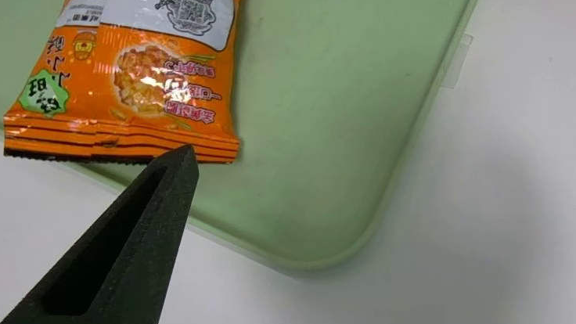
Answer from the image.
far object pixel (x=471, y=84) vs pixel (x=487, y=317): pixel (x=471, y=84)
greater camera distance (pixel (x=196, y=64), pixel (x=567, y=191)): pixel (x=196, y=64)
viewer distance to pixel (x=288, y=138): 25.4 centimetres
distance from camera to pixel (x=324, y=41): 26.7 centimetres
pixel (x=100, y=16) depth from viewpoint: 24.6 centimetres
